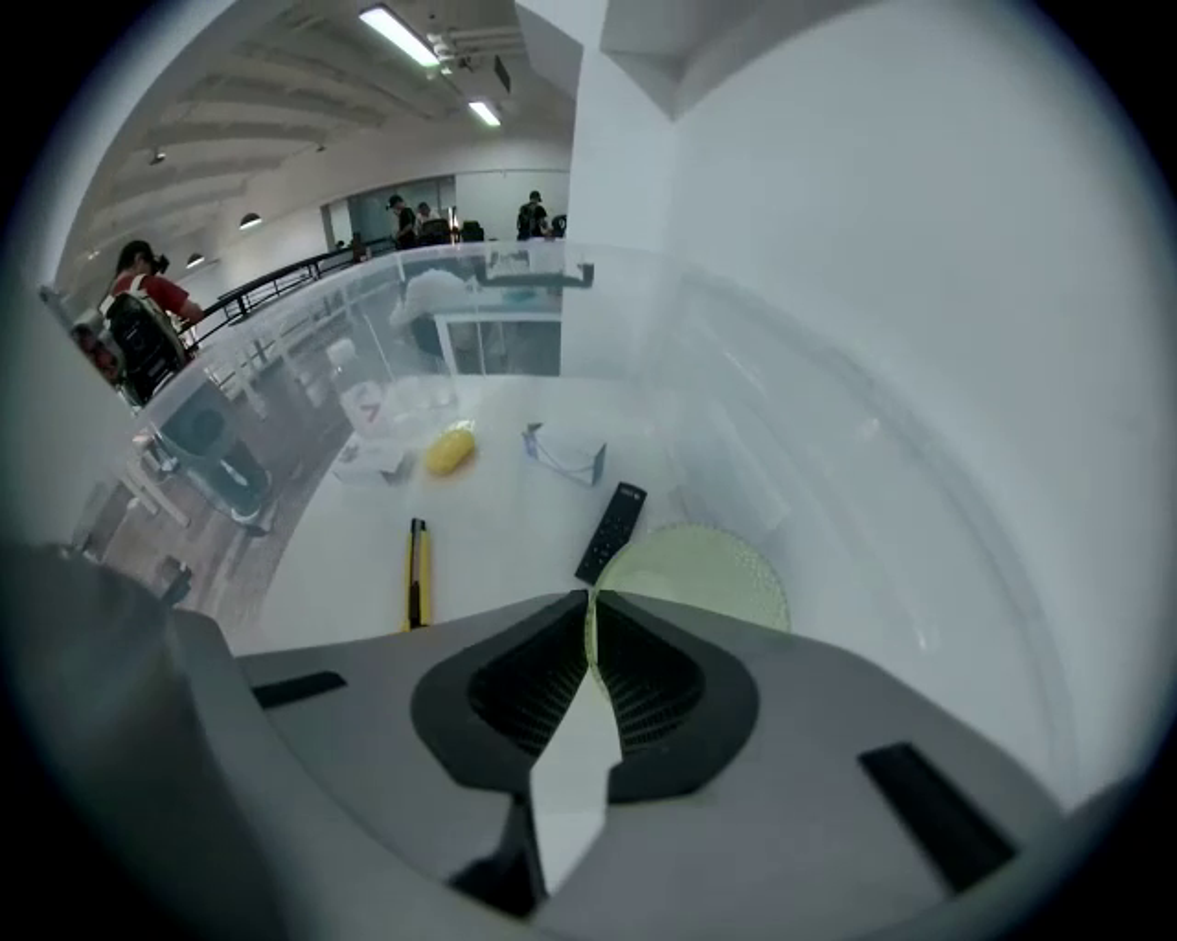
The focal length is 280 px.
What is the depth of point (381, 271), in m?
0.283
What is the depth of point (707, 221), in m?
0.290
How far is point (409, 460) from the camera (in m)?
0.409
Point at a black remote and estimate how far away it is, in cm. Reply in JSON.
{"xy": [622, 511], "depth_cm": 35.7}
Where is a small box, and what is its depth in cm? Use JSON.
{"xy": [574, 456], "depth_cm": 38.0}
